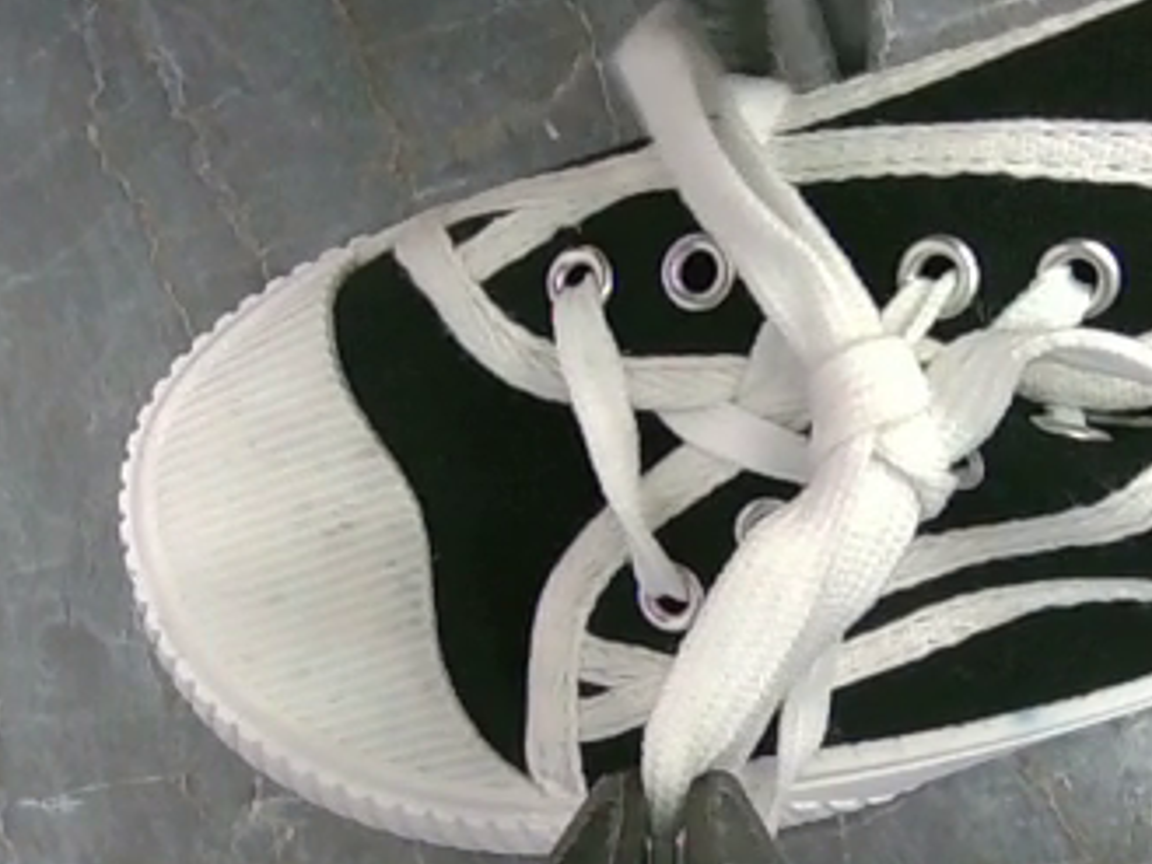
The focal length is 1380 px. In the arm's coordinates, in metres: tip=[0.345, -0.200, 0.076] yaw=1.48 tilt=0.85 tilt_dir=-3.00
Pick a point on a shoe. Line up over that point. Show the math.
Shoe: at (891, 428)
Where the gripper would land: (778, 730)
Error right in the picture ≈ 0.025 m
Error up in the picture ≈ 0.039 m
Picture right, in the arm's axes = (cos(yaw), sin(yaw)) = (cos(1.48), sin(1.48)) = (0.091, 0.996)
Picture up, in the arm's axes = (-sin(yaw), cos(yaw)) = (-0.996, 0.091)
Move = error right × picture right + error up × picture up = 0.025 × (0.091, 0.996) + 0.039 × (-0.996, 0.091) = (-0.037, 0.028) m
Goal = tip + move = (0.345, -0.200) + (-0.037, 0.028) = (0.308, -0.172) m
Length of the move = √((-0.037)² + 0.028²) = 0.046 m
Lined up to begin with (within 0.02 m)? 0.046 ≥ 0.02, so no
